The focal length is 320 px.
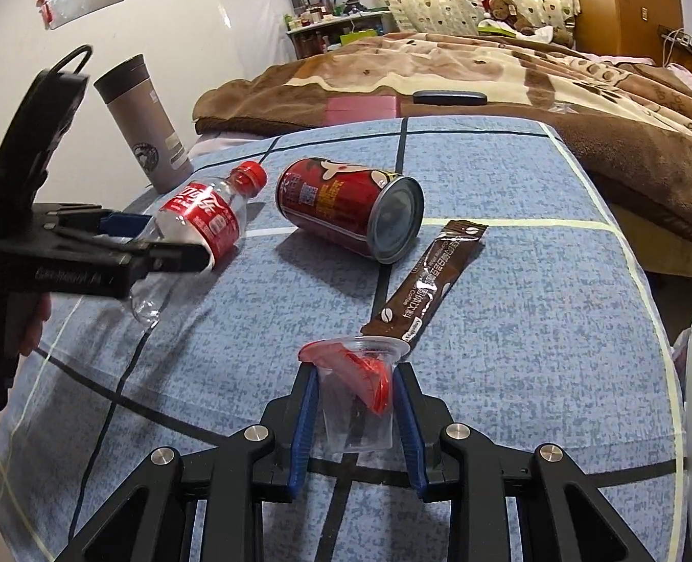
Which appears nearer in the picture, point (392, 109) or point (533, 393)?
point (533, 393)

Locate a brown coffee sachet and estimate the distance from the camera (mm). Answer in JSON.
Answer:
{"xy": [430, 284], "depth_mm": 157}

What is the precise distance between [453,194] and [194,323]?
0.20 metres

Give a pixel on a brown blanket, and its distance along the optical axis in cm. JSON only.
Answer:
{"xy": [512, 74], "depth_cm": 58.3}

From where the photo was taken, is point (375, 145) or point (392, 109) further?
point (392, 109)

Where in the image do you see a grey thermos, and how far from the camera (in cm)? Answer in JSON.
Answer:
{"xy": [147, 120], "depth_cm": 30.1}

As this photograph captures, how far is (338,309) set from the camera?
0.17 metres

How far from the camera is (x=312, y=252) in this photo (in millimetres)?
205

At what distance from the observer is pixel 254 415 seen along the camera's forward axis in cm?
13.6

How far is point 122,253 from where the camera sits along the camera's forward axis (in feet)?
0.40

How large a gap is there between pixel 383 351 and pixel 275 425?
5.0 centimetres

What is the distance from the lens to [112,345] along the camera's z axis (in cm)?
19.4

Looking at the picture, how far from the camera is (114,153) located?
34.54 inches

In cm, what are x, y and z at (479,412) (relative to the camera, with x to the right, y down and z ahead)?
(5.5, 5.3, 11.3)

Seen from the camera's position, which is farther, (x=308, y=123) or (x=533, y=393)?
(x=308, y=123)

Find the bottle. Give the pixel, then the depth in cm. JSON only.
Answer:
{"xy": [195, 223], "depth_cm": 19.1}

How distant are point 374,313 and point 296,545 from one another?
0.385ft

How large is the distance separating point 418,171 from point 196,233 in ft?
0.57

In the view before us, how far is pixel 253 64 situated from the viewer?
1.51m

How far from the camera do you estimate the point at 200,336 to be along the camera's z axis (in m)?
0.18

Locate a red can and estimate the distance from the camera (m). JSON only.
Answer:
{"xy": [343, 207], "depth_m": 0.162}

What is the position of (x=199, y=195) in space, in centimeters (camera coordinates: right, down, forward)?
(-10.3, -6.0, 19.9)

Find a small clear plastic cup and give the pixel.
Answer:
(359,412)
